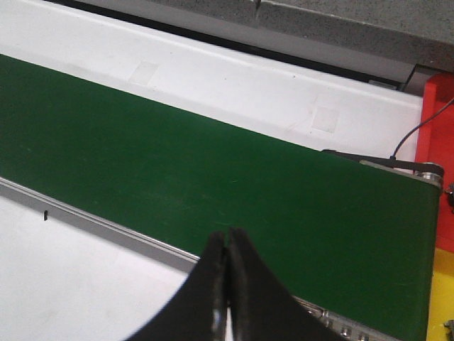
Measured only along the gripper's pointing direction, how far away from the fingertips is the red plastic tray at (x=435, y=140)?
Approx. 33.2 centimetres
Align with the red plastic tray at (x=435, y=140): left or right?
Right
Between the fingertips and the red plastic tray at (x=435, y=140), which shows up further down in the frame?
The fingertips
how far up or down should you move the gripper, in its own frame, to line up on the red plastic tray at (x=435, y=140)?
6.0 centimetres down
